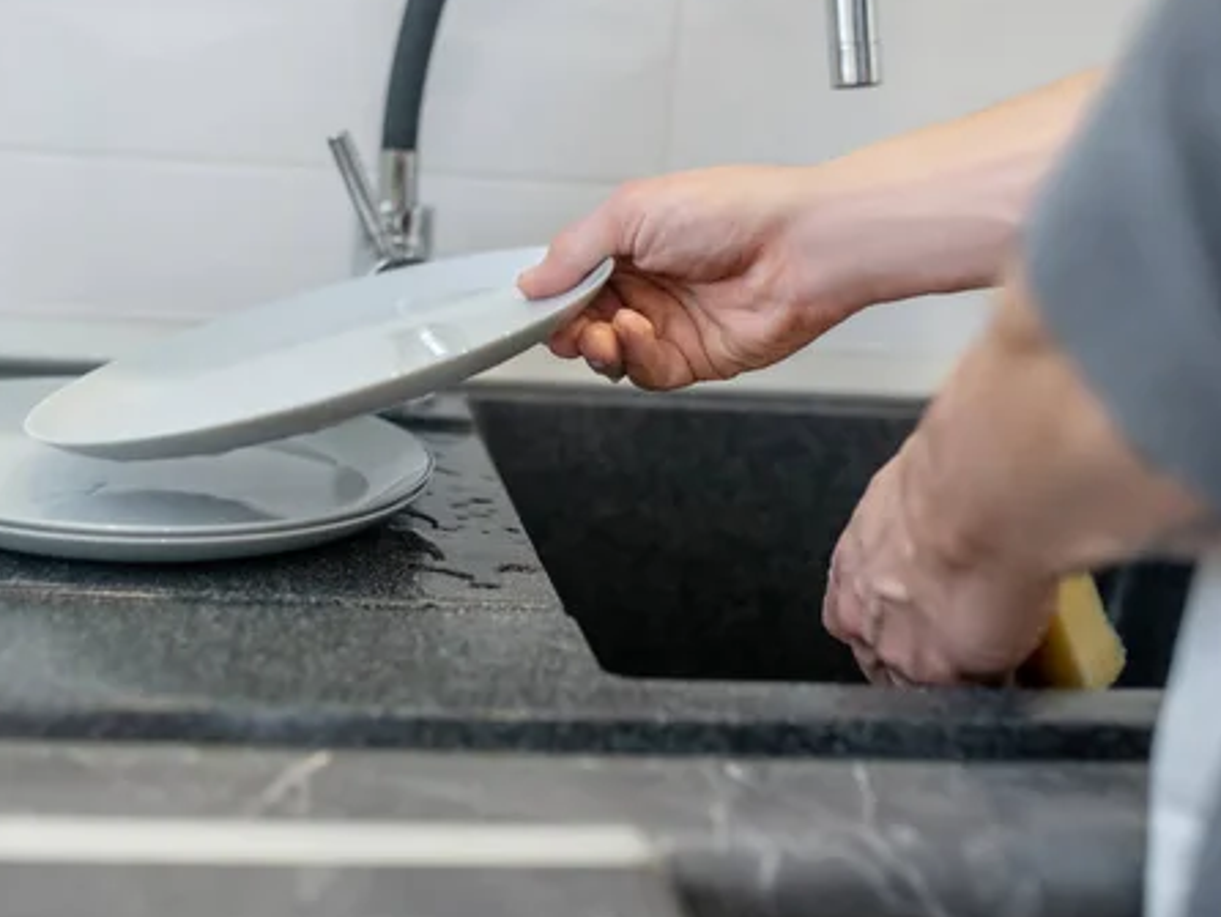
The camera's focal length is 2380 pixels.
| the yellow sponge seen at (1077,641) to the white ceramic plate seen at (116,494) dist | 404 millimeters |
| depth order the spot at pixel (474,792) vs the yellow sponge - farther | the yellow sponge |
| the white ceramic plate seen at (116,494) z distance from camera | 1020 millimeters |
